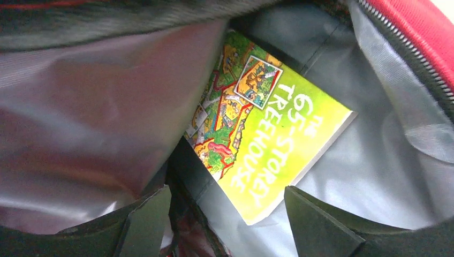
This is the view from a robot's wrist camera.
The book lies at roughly 20.7 cm from the camera.
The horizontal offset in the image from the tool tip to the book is 3.7 cm to the right.
